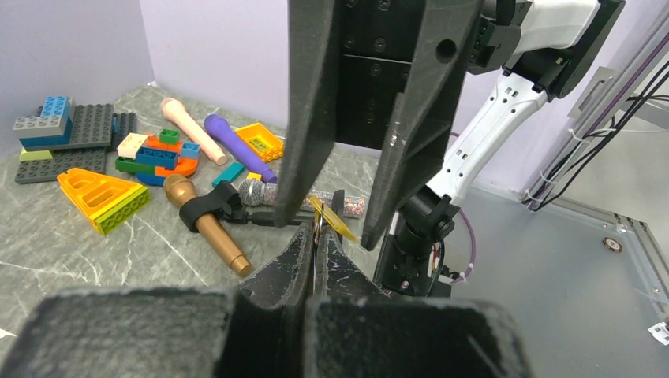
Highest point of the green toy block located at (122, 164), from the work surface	4.9 centimetres.
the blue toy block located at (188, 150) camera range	65.1 centimetres.
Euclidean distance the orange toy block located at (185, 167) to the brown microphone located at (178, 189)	7.0 centimetres.
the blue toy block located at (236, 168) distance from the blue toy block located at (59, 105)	33.0 centimetres.
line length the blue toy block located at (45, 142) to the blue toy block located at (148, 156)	18.1 centimetres.
